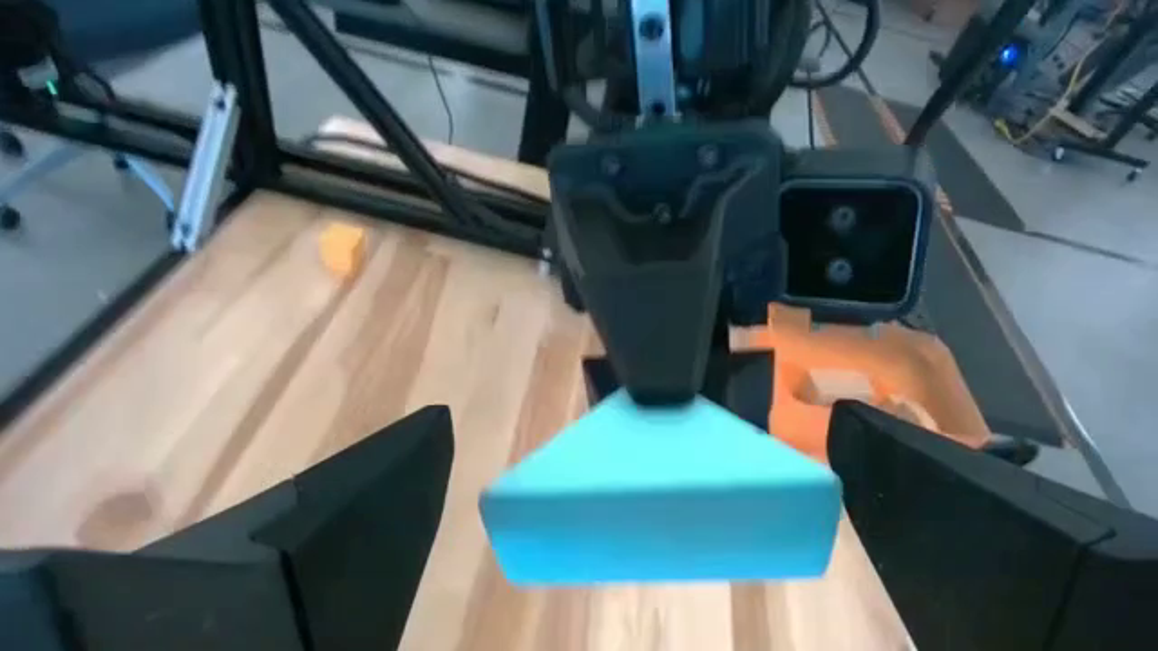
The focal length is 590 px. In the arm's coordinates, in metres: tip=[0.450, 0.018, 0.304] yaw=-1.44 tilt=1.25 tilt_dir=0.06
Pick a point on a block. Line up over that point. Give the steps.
Block: at (661, 492)
Going straight down, the gripper lands at: (642, 429)
Gap right in the image ≈ -0.002 m
Gap up in the image ≈ -0.020 m
Image right, in the arm's axes = (cos(yaw), sin(yaw)) = (cos(-1.44), sin(-1.44)) = (0.130, -0.991)
Image up, in the arm's axes = (-sin(yaw), cos(yaw)) = (0.991, 0.130)
Move = gap right × image right + gap up × image up = -0.002 × (0.130, -0.991) + (-0.020) × (0.991, 0.130) = (-0.020, -0.001) m
Goal = tip + move = (0.450, 0.018) + (-0.020, -0.001) = (0.430, 0.017) m
Length of the move = √((-0.020)² + (-0.001)²) = 0.02002 m
Lined up before the move (within 0.02 m)? 0.02002 ≥ 0.02, so no
